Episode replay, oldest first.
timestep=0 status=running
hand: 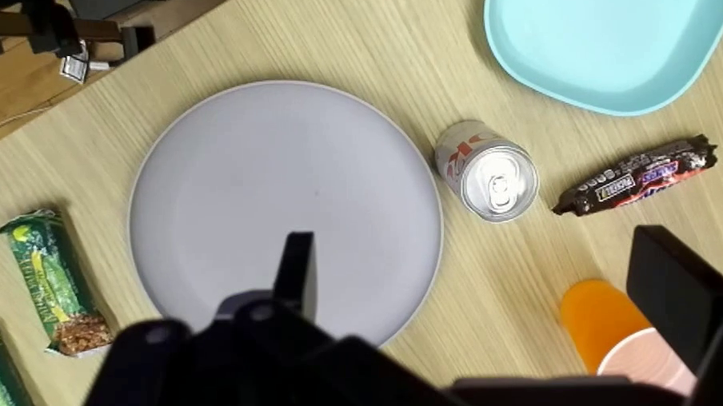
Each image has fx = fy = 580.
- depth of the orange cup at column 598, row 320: 47.1 centimetres
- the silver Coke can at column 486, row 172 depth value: 39.4 centimetres
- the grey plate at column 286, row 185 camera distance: 49.4 centimetres
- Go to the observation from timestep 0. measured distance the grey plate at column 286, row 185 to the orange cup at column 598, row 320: 27.7 centimetres
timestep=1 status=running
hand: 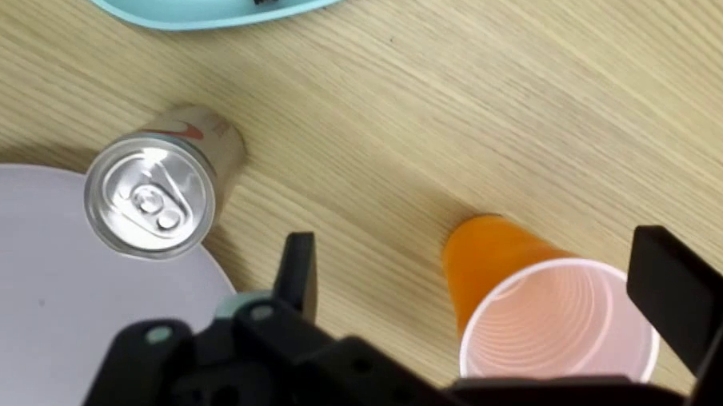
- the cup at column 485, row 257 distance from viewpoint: 30.1 centimetres
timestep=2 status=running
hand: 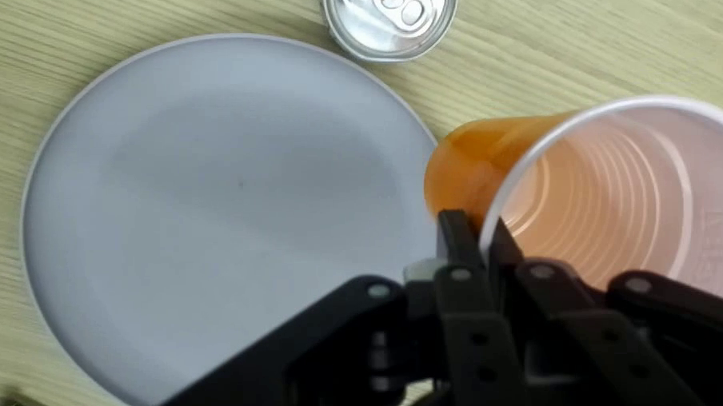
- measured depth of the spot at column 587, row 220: 23.4 centimetres
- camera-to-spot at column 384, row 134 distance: 34.6 centimetres
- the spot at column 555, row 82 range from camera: 35.1 centimetres
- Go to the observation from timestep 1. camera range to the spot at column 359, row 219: 36.5 centimetres
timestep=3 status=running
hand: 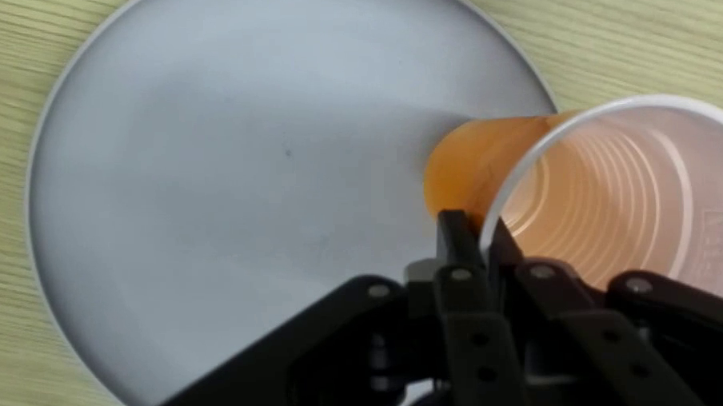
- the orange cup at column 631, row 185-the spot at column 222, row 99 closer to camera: the orange cup at column 631, row 185
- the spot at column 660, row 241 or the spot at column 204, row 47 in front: the spot at column 660, row 241
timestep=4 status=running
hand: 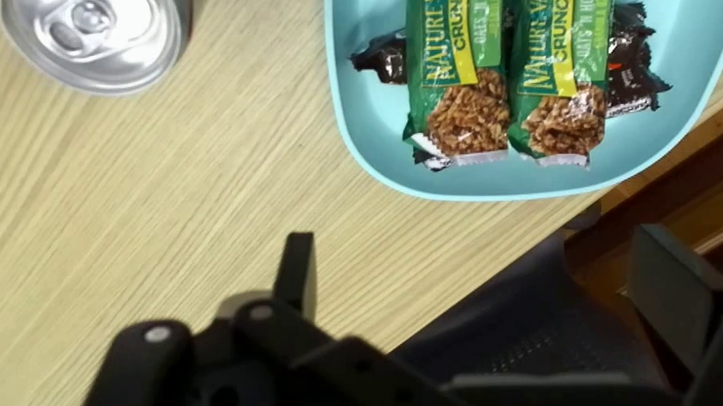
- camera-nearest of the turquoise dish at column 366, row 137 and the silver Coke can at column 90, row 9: the silver Coke can
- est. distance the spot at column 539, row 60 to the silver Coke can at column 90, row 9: 17.2 centimetres
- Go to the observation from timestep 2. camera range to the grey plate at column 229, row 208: 35.8 centimetres
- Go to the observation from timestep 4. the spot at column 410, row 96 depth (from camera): 25.9 centimetres
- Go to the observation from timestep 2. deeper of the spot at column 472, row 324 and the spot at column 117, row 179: the spot at column 117, row 179
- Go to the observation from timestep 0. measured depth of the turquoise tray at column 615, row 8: 46.4 centimetres
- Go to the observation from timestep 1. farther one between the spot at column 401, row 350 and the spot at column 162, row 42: the spot at column 401, row 350
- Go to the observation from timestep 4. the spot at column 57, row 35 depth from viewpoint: 18.1 centimetres
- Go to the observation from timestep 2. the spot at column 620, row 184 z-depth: 21.6 centimetres
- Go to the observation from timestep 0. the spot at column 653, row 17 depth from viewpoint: 46.7 centimetres
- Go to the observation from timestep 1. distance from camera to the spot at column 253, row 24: 32.6 centimetres
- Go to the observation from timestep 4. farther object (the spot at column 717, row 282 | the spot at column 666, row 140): the spot at column 666, row 140
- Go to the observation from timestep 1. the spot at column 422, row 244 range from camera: 37.4 centimetres
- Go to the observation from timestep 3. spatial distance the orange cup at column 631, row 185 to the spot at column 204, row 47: 18.6 centimetres
